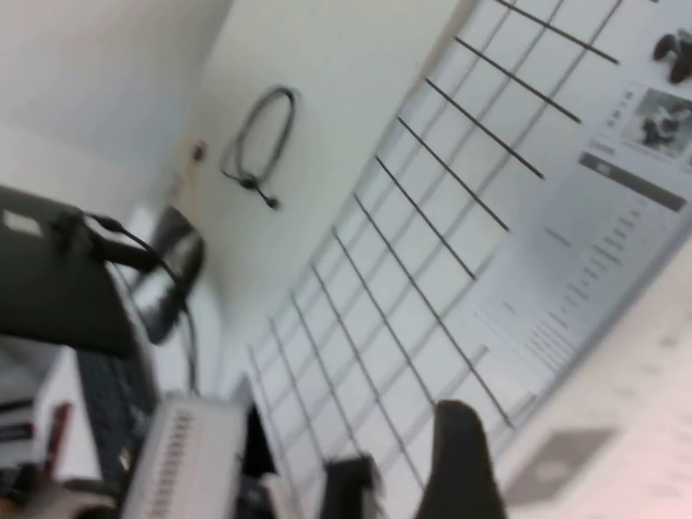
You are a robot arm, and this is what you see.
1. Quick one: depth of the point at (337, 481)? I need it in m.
Relative to the camera, the point at (337, 481) sits at a depth of 0.241 meters.
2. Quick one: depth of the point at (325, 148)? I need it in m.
Relative to the camera, the point at (325, 148) sits at a depth of 0.649 meters.
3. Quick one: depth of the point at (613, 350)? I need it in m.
Relative to the camera, the point at (613, 350) sits at a depth of 0.342 meters.
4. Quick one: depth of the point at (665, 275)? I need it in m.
Relative to the camera, the point at (665, 275) sits at a depth of 0.331 meters.
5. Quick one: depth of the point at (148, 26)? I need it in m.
Relative to the camera, the point at (148, 26) sits at a depth of 1.027 meters.
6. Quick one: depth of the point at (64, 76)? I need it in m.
Relative to the camera, the point at (64, 76) sits at a depth of 1.031 meters.
